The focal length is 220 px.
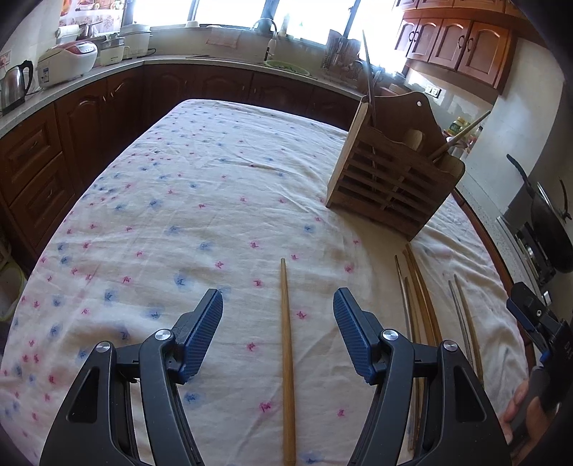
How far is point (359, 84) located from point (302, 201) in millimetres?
1620

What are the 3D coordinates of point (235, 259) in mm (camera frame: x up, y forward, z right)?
(-21, 189, -34)

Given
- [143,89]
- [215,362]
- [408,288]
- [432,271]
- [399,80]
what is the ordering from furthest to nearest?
[399,80]
[143,89]
[432,271]
[408,288]
[215,362]

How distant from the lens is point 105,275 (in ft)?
0.462

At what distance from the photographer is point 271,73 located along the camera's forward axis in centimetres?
99.1

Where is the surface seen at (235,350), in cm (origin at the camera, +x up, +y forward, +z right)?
(-7.9, 13.7, -2.8)

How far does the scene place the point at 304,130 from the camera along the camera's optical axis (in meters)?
0.448

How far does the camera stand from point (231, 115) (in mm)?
419

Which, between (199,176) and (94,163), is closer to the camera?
(199,176)

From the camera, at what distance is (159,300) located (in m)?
0.144

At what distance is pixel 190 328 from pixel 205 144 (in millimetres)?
298

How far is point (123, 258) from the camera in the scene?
0.512 ft

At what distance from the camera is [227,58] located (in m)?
1.229

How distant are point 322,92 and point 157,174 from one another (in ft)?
3.902

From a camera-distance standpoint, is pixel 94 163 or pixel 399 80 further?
pixel 399 80

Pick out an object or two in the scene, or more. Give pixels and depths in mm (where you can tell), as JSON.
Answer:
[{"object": "rice cooker", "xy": [68, 61]}, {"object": "single light wooden chopstick", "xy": [287, 355], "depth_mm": 143}, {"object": "slatted wooden utensil holder", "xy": [390, 186], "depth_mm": 236}, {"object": "table", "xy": [179, 201], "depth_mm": 217}, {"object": "wok", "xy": [548, 222]}]

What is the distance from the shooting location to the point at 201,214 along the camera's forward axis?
0.695 ft

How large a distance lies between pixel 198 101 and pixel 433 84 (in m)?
1.763
